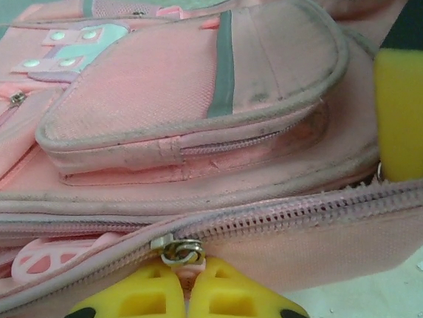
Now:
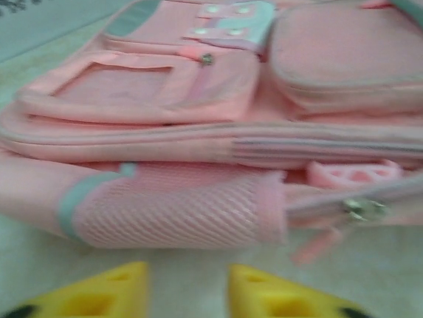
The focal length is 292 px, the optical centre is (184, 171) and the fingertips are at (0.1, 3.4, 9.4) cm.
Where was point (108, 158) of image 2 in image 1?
out of view
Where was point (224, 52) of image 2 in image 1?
[42, 89]
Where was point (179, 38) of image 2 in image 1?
[6, 74]
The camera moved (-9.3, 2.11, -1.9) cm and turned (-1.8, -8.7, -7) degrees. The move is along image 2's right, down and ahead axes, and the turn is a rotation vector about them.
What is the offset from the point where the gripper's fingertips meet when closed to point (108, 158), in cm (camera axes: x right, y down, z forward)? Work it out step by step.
Match in image 1: out of view, so can't triangulate
Depth ≈ 16.0 cm
Right of the camera = (x - centre x) * depth / focal length = (108 - 184) * 16.0 / 292 = -4.2 cm
Down from the camera = (y - centre y) * depth / focal length = (158 - 171) * 16.0 / 292 = -0.7 cm
Offset = (right, down, depth) - fingertips = (-4.2, -0.7, 16.0) - (0.1, 3.4, 9.4) = (-4.3, -4.1, 6.6) cm
Would the fingertips close on that exact spot? no
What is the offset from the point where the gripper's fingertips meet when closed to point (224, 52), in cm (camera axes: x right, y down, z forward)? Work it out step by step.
Match in image 1: (42, 89)
Lens distortion: small
Without the rotation = (42, 89) rotated by (1.8, 8.7, 7) degrees = (103, 71)
Parallax in x = 103 - 224 = -121 px
Pixels from centre = 103 - 184 = -81 px
Depth = (focal length * move right - pixels from centre * move ahead) / parallax = (292 * (-9.3) - (-81) * (-1.9)) / (-121) = (-2715.6 - 153.9) / (-121) = -2869.5 / (-121) = 23.7 cm
Right of the camera = (x - centre x) * depth / focal length = (224 - 184) * 23.7 / 292 = 3.2 cm
Down from the camera = (y - centre y) * depth / focal length = (52 - 171) * 23.7 / 292 = -9.7 cm
Offset = (right, down, depth) - fingertips = (3.2, -9.7, 23.7) - (0.1, 3.4, 9.4) = (3.1, -13.1, 14.3) cm
Would the fingertips close on that exact spot? no
